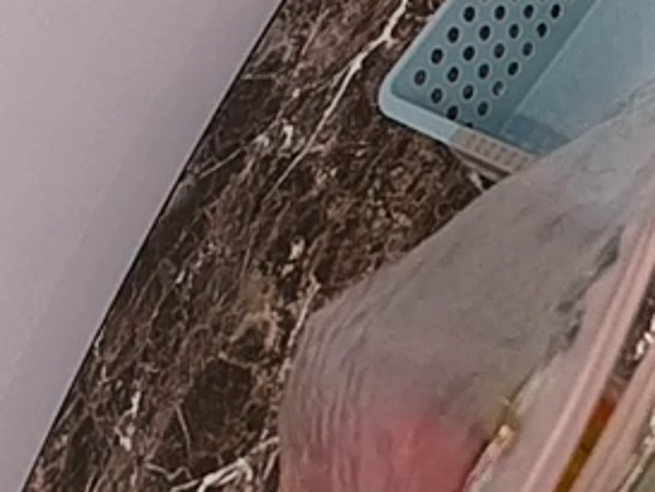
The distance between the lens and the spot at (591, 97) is 429 mm.
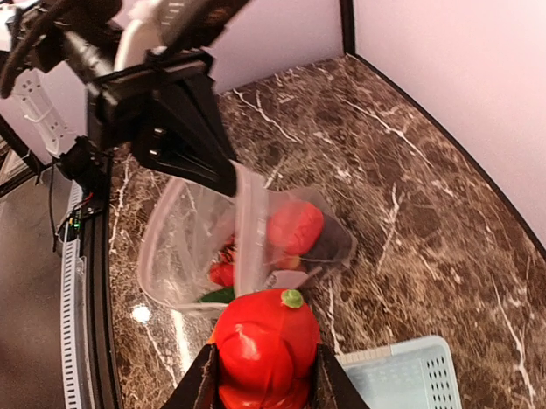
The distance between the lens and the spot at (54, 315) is 443 mm.
